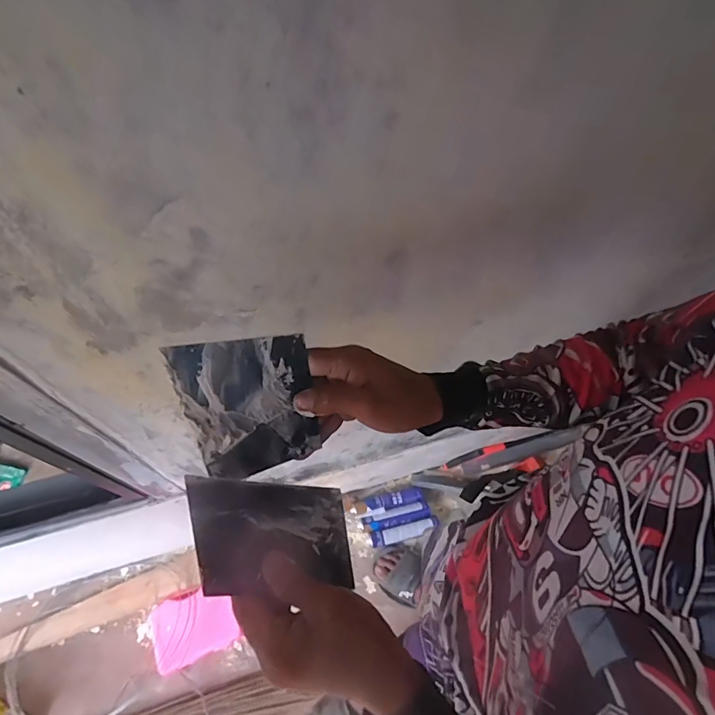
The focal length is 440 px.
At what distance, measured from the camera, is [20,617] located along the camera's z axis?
46.09 inches

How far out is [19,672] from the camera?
3.575 feet

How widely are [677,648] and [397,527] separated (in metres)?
1.174

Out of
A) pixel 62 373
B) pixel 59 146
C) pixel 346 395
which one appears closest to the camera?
pixel 59 146

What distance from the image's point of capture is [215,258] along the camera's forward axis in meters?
0.335

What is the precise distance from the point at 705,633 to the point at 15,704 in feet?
4.996

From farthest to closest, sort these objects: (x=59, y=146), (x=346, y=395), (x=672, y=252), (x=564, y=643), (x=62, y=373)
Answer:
1. (x=672, y=252)
2. (x=62, y=373)
3. (x=346, y=395)
4. (x=564, y=643)
5. (x=59, y=146)

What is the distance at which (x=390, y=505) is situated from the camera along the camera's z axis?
1325 millimetres

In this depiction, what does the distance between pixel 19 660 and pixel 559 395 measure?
4.730ft

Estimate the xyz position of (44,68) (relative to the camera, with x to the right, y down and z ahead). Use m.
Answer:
(-0.144, -0.133, 0.200)

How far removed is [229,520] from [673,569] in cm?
29.2

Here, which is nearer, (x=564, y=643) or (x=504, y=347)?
(x=564, y=643)

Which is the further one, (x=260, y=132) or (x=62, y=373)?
(x=62, y=373)

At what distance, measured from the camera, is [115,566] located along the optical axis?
4.023 ft

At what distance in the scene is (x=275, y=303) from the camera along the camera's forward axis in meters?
0.406

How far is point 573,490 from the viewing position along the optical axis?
30.8 cm

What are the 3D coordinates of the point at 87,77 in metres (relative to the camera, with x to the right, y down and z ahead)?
(-0.129, -0.133, 0.207)

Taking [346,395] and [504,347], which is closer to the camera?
[346,395]

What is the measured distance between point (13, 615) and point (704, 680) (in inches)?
61.84

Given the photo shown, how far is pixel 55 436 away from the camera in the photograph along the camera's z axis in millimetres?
485

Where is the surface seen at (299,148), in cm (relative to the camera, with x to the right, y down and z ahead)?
(-3.7, -13.2, 27.4)

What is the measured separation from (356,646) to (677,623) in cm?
18.8

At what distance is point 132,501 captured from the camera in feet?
2.528
